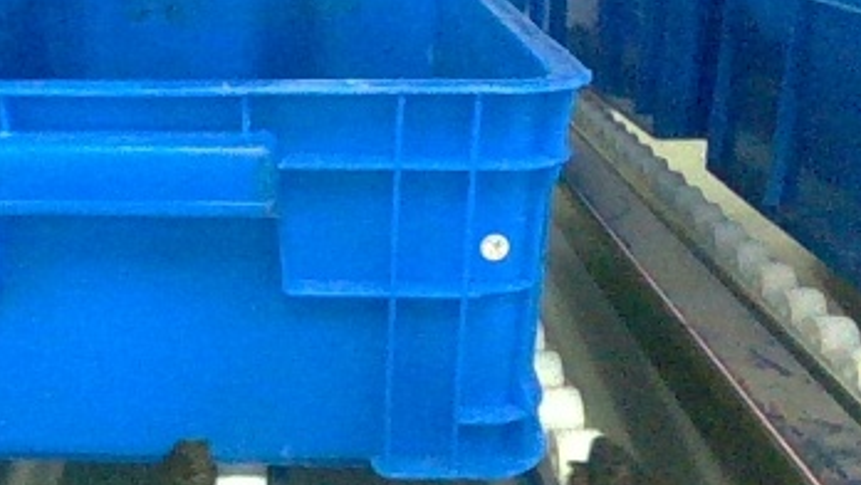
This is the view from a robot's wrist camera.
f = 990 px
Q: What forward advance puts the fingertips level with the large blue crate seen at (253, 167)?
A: 0.222 metres
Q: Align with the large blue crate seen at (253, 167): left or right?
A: left
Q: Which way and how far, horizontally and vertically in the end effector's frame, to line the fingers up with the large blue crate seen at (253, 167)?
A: 0.025 metres left, 0.069 metres down
